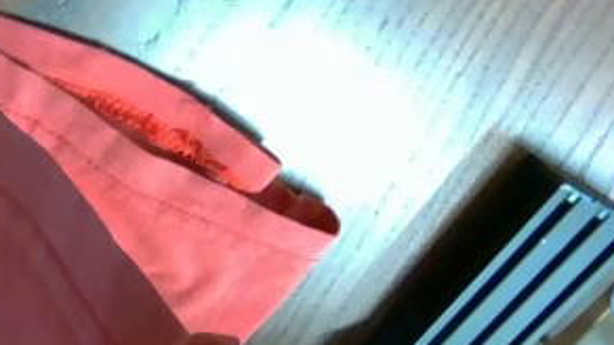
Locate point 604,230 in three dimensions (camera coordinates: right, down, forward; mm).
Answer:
(110, 23, 285)

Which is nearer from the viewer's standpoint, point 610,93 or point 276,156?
point 276,156

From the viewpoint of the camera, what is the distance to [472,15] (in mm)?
230

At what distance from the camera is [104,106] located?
19.0 centimetres

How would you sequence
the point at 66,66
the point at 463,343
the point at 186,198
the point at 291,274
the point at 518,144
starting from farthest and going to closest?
the point at 463,343 → the point at 518,144 → the point at 291,274 → the point at 186,198 → the point at 66,66

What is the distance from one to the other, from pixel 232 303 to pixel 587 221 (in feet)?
0.448

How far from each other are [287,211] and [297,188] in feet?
0.034

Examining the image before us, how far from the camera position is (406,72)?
9.14 inches

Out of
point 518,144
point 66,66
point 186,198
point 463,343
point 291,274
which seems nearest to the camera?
point 66,66

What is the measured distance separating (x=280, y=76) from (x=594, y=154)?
0.141 metres

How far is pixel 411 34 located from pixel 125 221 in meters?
0.106

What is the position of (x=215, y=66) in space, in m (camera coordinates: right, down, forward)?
(-0.027, -0.031, 0.203)

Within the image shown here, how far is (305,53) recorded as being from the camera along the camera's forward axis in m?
0.213

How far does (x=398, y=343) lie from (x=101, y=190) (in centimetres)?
14.8

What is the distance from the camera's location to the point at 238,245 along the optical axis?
0.739 feet

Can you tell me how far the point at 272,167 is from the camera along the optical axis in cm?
22.1

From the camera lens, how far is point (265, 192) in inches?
8.91

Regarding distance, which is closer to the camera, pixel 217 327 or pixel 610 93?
pixel 217 327

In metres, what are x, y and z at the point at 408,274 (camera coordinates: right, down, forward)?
(0.039, 0.041, 0.287)

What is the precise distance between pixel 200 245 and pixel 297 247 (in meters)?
0.034

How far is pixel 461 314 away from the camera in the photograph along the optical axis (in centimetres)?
28.1

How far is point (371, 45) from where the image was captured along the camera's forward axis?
22.1 cm

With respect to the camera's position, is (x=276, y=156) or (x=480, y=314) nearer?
(x=276, y=156)
